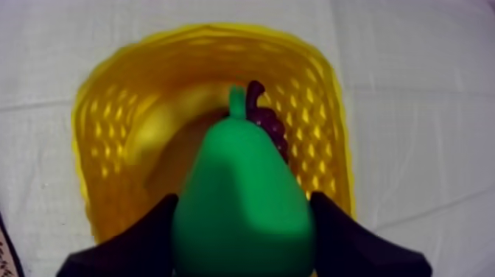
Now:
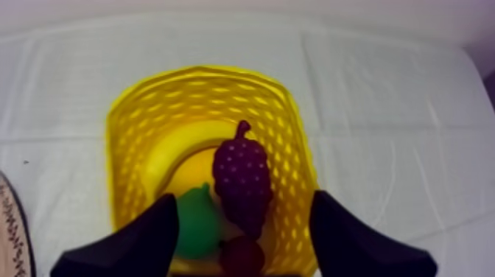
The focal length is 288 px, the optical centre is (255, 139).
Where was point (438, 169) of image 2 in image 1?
[454, 141]
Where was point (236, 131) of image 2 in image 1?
[246, 97]
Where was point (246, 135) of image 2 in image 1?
[259, 101]
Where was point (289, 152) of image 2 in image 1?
[317, 136]
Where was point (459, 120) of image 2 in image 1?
[480, 87]
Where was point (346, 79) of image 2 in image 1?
[376, 26]
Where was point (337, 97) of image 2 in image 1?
[365, 48]
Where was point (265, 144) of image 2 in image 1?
[283, 112]
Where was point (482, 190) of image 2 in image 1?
[488, 165]
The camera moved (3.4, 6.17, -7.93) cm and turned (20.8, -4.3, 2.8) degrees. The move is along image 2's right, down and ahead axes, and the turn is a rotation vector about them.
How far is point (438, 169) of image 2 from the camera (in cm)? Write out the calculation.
Match in image 1: (454, 141)
Lens distortion: too large to triangulate
Estimated depth ≈ 39.2 cm
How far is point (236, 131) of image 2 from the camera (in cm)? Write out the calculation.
Match in image 1: (246, 97)
Lens distortion: small
With the camera's turn undone = (246, 97) rotated by (-20.8, 4.3, -2.8) degrees = (268, 203)
Disparity in y = 203 - 131 = 72 px
Pixels from centre = 203 - 139 = 64 px
Depth = (focal length * move down - pixels from centre * move ahead) / disparity = (288 * 6.17 - 64 * (-7.93)) / 72 = (1776.96 - (-507.52)) / 72 = 2284.48 / 72 = 31.7 cm
